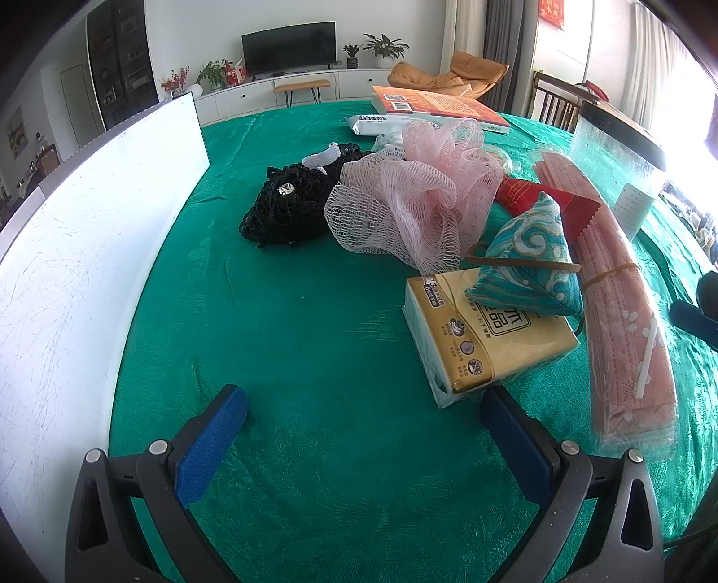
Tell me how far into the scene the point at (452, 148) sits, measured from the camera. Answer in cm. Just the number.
11.7
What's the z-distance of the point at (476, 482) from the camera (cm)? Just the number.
8.9
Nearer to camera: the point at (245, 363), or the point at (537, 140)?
point at (245, 363)
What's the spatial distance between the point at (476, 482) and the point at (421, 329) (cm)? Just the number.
7.0
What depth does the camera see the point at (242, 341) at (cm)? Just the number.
12.7
